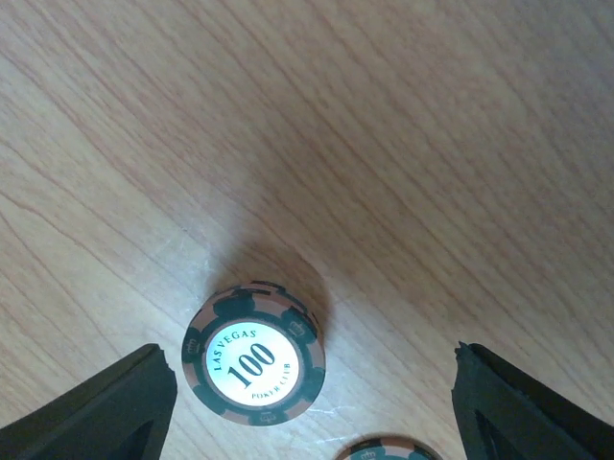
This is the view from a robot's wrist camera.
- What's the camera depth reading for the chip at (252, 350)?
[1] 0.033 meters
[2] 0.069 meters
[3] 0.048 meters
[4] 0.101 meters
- 4
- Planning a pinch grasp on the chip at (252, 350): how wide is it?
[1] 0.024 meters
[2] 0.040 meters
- 2
